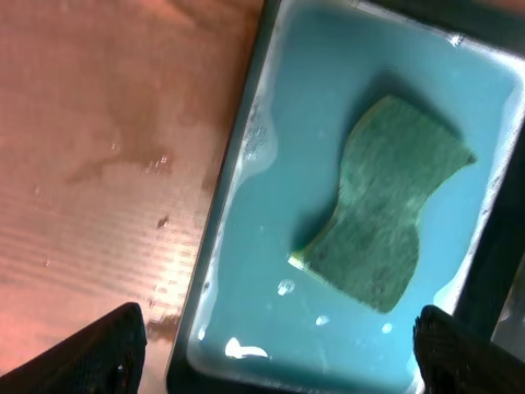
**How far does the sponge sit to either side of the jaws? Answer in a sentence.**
To be in line with the sponge, the fingertips should slide 2.5 inches to the right.

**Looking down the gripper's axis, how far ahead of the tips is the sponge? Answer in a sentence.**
The remaining forward travel before the fingers are even with the sponge is 4.5 inches.

